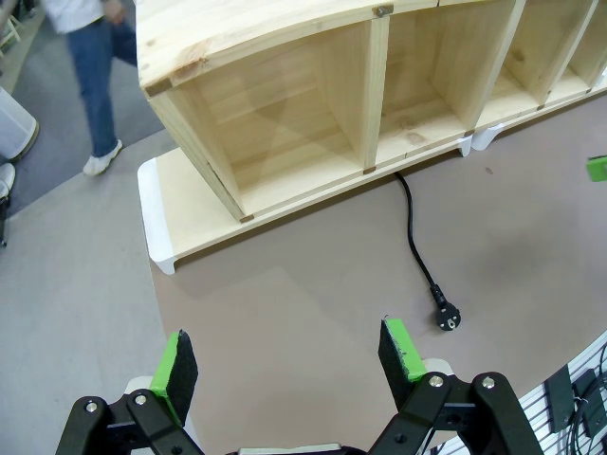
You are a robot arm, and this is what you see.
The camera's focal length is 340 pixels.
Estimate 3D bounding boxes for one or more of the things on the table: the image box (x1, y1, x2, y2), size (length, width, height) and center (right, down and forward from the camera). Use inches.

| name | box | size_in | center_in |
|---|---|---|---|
| black power cord | [395, 173, 461, 331] | [9.5, 1.2, 1.4] | [7.0, 1.4, 19.1] |

